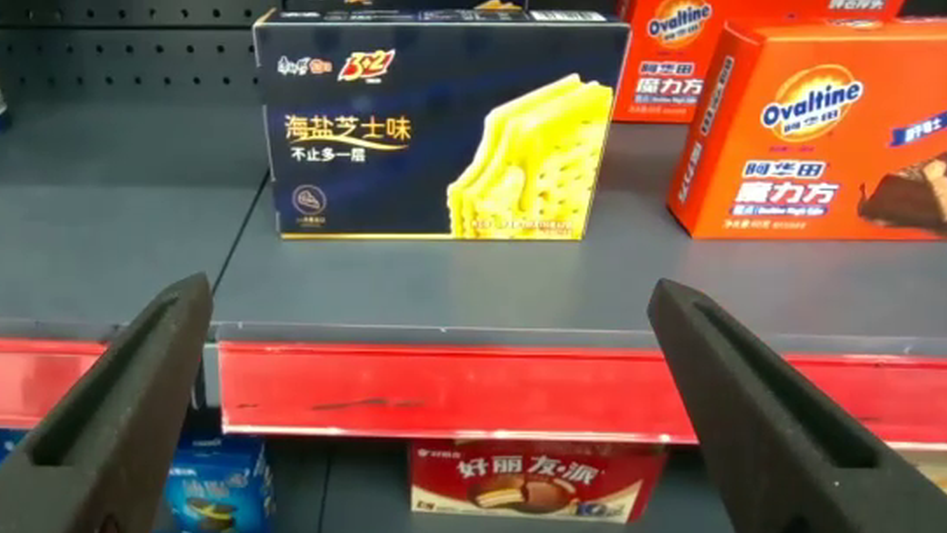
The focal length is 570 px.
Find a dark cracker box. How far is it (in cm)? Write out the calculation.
Pixel: (442, 124)
Opposite edges: (264, 118), (609, 120)
Size in the image = sqrt((609 - 264)^2 + (120 - 118)^2) = 345 px
True size: about 17.4 cm
Distance from the camera = focal length * true size / size in the image = 570 * 17.4 / 345 = 28.7 cm
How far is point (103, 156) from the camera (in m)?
0.410
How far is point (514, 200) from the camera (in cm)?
31.3
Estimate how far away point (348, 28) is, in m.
0.265
